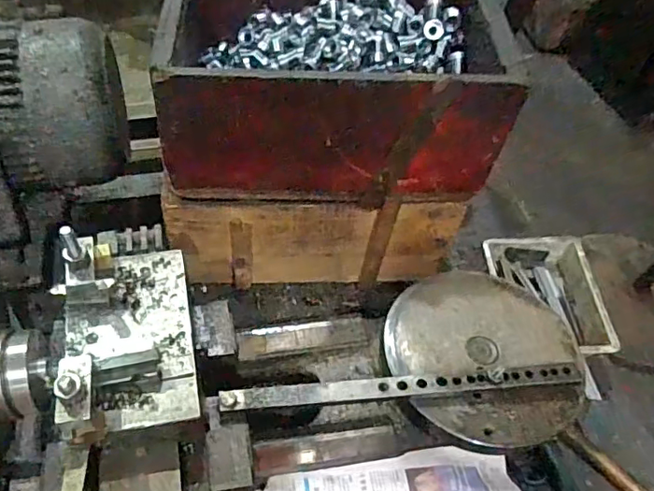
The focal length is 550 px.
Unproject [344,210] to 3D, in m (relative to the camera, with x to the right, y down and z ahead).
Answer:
(0.015, -0.037, 0.651)

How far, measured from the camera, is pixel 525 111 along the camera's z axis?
2658 millimetres

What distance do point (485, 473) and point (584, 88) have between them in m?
2.19

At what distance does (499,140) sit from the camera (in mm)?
596

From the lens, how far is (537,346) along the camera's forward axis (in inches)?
22.51

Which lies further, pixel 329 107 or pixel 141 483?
pixel 329 107

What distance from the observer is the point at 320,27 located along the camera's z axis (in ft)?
2.10

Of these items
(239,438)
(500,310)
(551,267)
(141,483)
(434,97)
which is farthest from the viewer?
(551,267)

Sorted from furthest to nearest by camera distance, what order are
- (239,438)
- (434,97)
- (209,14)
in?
(209,14) > (434,97) > (239,438)

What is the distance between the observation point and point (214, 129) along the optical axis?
548 mm

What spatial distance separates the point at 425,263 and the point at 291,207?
218mm

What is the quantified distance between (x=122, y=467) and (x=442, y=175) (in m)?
0.43

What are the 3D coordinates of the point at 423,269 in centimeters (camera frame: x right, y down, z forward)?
(12.4, 3.6, 76.8)

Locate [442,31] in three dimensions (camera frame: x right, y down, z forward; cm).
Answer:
(12.2, -23.5, 66.3)

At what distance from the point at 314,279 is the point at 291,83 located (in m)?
0.30

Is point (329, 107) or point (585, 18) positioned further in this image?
point (585, 18)

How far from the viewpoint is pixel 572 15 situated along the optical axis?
2.47m

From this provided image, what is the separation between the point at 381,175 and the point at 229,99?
0.590 feet

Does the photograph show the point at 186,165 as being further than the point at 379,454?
Yes

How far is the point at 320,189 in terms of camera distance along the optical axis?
24.51 inches

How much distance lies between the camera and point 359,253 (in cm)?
71.5

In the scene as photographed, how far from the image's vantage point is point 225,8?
2.200ft

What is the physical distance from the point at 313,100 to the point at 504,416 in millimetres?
340
